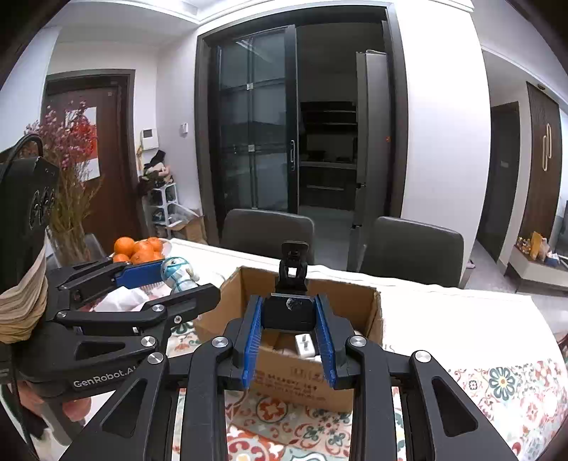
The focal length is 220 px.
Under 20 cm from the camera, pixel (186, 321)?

Yep

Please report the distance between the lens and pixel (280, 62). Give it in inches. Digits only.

45.8

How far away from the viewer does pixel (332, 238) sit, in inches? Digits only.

97.2

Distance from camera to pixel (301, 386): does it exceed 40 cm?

Nope

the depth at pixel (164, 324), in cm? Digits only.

9.4

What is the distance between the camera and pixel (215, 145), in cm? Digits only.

161.7

